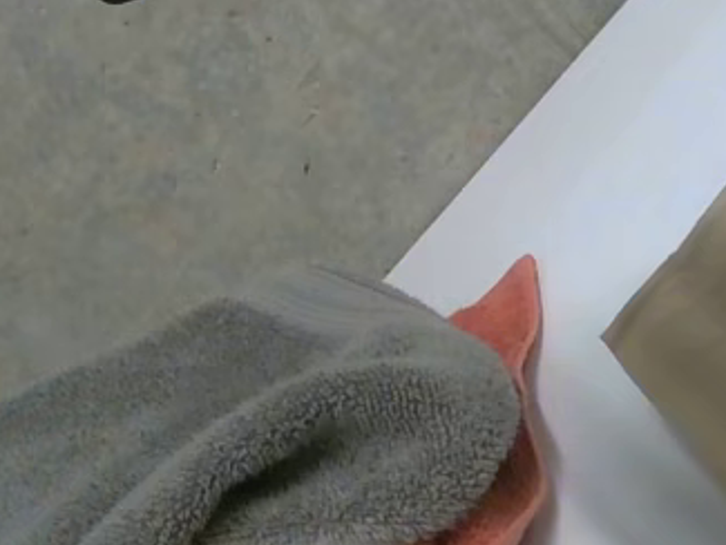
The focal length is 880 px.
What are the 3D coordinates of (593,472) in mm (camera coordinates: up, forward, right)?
(-70, 306, 81)

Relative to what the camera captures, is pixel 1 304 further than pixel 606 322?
Yes

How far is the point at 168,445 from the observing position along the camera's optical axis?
349 mm

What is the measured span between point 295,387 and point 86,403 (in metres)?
0.15

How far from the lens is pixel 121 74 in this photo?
2.030ft

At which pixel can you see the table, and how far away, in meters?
(642, 233), 0.385 meters

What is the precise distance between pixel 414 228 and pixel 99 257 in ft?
0.75

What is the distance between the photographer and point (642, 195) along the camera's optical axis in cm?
40.7

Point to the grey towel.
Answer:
[128,501]

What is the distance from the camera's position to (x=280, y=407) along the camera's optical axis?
277 mm

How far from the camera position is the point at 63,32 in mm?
607

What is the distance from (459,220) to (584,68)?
0.14 metres

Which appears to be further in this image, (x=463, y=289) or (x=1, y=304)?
(x=1, y=304)

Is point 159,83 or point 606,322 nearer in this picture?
point 606,322

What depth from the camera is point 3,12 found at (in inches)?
23.60

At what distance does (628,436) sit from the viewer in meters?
0.30

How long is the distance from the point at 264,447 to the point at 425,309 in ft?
0.47

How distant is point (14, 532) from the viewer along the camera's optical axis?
0.33 meters

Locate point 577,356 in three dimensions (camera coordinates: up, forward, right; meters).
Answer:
(-0.035, 0.363, 0.090)
